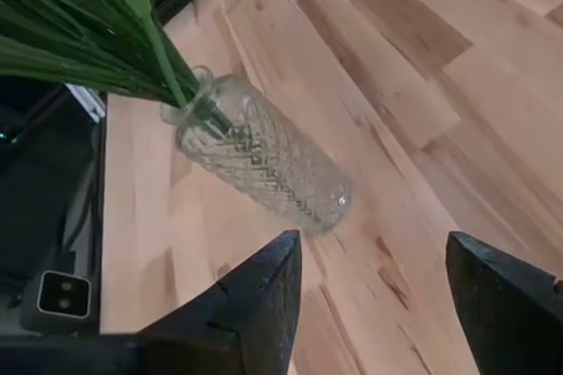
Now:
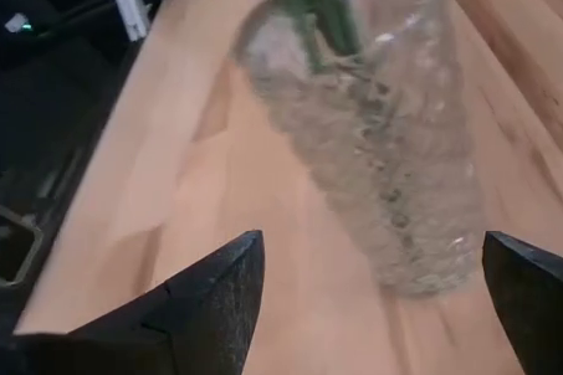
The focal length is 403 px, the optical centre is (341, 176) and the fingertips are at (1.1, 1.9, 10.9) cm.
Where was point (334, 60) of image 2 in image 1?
[224, 135]
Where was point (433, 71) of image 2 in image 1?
[271, 125]
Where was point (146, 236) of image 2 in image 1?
[162, 258]
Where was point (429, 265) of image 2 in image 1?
[317, 212]
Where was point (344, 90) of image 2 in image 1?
[235, 147]
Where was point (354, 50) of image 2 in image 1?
[230, 126]
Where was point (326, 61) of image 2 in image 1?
[223, 140]
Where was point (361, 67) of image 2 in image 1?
[237, 134]
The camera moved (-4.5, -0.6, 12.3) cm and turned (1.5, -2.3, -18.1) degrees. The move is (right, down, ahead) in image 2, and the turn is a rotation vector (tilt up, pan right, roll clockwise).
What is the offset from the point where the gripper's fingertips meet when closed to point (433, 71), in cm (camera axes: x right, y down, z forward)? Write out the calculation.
Same point in image 1: (271, 125)
Lens distortion: small
With the camera's turn undone = (271, 125) rotated by (-1.5, 2.3, 18.1) degrees = (305, 119)
Parallax in x = 305 − 433 = -128 px
Pixels from centre = 305 − 341 = -36 px
Depth = (focal length × move right − pixels from centre × move ahead) ÷ parallax = (403 × (-4.5) − (-36) × 12.3) ÷ (-128) = (-1813.5 − (-442.8)) ÷ (-128) = -1370.7 ÷ (-128) = 10.7 cm
Right of the camera = (x − centre x) × depth ÷ focal length = (433 − 341) × 10.7 ÷ 403 = 2.4 cm
Down from the camera = (y − centre y) × depth ÷ focal length = (71 − 176) × 10.7 ÷ 403 = -2.8 cm
Offset = (right, down, depth) − fingertips = (2.4, -2.8, 10.7) − (1.1, 1.9, 10.9) = (1.3, -4.7, -0.2) cm
Would closing now pinch that exact spot? no
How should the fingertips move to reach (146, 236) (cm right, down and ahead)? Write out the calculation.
Same point in image 1: (162, 258)
Lens distortion: small, but the parallax is too slight for a reliable depth
Estimated depth ≈ 24.8 cm
Right of the camera ≈ -12.2 cm
Down from the camera ≈ 3.7 cm
Offset = (right, down, depth) − fingertips = (-12.2, 3.7, 24.8) − (1.1, 1.9, 10.9) = (-13.3, 1.8, 13.9) cm
Would closing now pinch that exact spot? no
